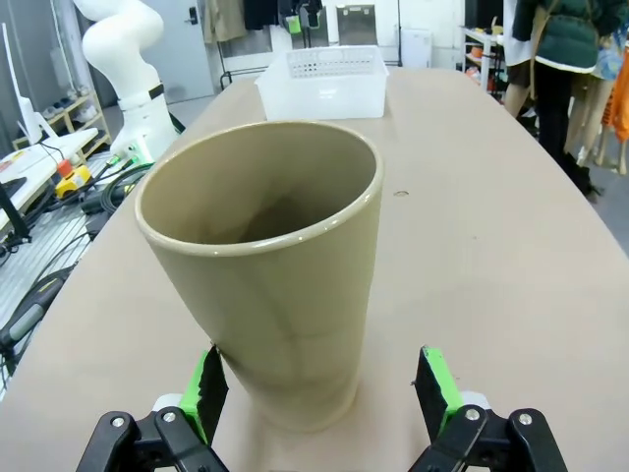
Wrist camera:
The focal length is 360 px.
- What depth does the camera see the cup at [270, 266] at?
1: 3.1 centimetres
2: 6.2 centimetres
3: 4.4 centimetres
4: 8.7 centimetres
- 4
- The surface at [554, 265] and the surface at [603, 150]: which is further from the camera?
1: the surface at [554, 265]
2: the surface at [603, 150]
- 2
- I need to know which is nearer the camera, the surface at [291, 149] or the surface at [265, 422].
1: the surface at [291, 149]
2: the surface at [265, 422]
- 1
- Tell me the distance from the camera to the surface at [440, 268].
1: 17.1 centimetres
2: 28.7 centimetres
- 2
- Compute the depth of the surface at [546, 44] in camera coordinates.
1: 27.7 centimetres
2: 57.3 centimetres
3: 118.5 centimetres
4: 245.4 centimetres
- 3
